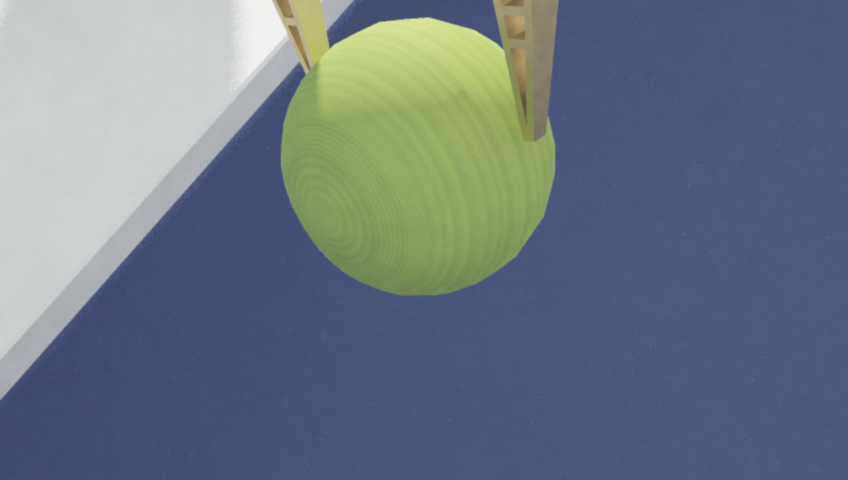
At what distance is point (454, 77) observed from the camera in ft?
0.871

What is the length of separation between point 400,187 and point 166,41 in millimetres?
365

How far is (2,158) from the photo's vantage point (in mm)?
553

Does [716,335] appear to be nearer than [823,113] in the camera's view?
Yes

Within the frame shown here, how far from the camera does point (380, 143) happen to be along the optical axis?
261mm

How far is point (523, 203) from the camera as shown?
0.276m

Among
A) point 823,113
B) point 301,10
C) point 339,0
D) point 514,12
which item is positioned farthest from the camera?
point 823,113

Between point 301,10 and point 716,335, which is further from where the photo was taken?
point 716,335

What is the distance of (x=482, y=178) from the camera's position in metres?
0.265

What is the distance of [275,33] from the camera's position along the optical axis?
0.580 meters

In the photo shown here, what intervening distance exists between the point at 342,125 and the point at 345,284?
97.6 centimetres

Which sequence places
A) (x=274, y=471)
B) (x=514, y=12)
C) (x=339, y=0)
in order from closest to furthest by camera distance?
(x=514, y=12)
(x=339, y=0)
(x=274, y=471)

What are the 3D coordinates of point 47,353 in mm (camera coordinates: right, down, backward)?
(-462, 139, -1218)

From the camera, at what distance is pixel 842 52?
1339 millimetres

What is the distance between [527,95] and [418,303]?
0.967 meters

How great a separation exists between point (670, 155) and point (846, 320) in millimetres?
295

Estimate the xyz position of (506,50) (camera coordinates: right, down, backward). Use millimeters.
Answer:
(21, -49, -255)

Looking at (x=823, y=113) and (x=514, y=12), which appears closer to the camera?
(x=514, y=12)

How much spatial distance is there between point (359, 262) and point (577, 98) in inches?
42.94

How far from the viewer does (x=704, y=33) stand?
136.5 centimetres

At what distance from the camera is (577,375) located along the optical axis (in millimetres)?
1169

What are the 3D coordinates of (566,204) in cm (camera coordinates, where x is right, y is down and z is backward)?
(18.2, -4.5, -126.5)

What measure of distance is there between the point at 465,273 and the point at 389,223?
30 millimetres
